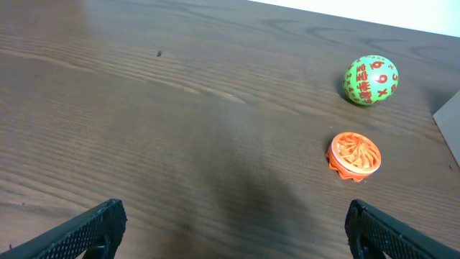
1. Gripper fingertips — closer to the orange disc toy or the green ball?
orange disc toy
